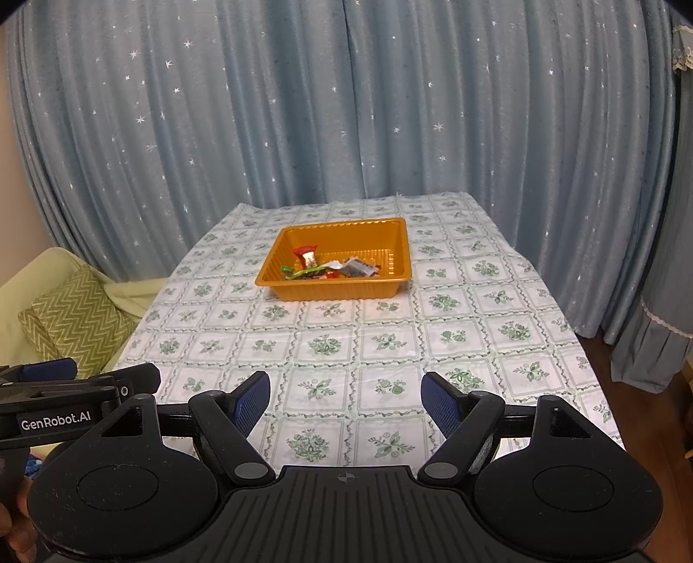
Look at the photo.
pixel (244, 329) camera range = 57cm
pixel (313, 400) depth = 43cm
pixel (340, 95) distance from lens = 81cm
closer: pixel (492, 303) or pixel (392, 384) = pixel (392, 384)
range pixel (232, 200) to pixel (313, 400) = 88cm
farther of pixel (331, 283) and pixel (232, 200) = pixel (232, 200)
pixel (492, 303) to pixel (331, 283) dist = 28cm
